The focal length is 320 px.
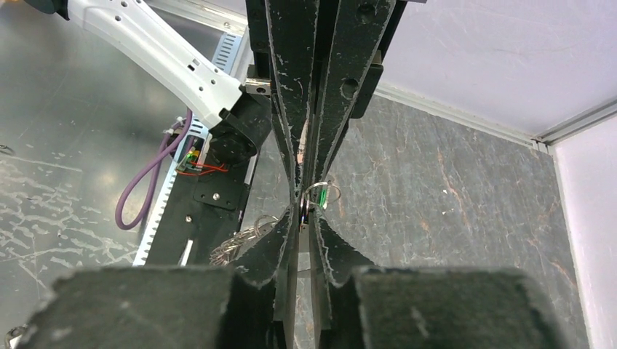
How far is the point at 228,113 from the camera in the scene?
39.2 cm

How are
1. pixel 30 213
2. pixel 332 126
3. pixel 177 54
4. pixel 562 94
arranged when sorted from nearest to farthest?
pixel 332 126 < pixel 177 54 < pixel 30 213 < pixel 562 94

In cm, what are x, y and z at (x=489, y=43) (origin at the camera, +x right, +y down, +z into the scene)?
(35.9, -26.1, 61.4)

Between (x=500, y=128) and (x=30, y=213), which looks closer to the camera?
(x=30, y=213)

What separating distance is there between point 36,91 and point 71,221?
0.220 metres

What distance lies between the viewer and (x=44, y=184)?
1.438 feet

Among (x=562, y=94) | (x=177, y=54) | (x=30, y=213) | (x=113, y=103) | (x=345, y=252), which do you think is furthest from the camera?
(x=562, y=94)

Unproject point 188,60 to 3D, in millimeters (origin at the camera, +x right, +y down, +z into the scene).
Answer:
(-141, -137, 373)

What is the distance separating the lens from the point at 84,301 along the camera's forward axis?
0.105ft

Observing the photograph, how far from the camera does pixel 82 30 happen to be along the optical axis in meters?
0.538

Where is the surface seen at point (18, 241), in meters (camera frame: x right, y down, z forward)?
(-0.375, 0.085, 0.406)

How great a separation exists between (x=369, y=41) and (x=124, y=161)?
465 mm

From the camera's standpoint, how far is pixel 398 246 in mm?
563

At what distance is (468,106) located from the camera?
0.777m

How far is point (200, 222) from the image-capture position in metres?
0.478

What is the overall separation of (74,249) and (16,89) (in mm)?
268

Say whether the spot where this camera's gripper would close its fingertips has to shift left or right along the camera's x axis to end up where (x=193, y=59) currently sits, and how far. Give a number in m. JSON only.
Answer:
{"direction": "left", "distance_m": 0.135}

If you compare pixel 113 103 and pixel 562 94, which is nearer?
pixel 113 103

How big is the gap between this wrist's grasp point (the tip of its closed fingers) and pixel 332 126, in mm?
42

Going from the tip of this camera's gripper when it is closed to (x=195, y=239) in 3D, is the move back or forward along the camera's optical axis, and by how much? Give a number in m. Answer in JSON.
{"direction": "forward", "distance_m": 0.318}

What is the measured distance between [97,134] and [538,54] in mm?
812

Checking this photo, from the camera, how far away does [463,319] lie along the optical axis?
3.1 centimetres

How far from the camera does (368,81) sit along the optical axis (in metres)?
0.179

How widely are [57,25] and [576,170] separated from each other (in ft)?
3.651

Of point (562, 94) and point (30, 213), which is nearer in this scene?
point (30, 213)

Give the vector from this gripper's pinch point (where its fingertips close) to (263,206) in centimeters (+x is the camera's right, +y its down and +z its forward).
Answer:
(-7.1, 3.4, 37.0)

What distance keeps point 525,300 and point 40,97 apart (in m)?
0.636
